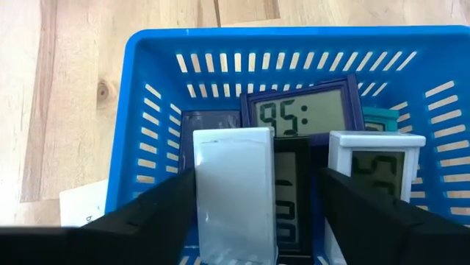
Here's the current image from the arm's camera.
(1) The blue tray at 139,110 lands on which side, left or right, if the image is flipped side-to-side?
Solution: right
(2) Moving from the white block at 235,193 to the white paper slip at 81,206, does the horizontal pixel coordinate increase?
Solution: no
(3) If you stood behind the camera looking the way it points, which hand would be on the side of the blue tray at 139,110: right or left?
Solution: left
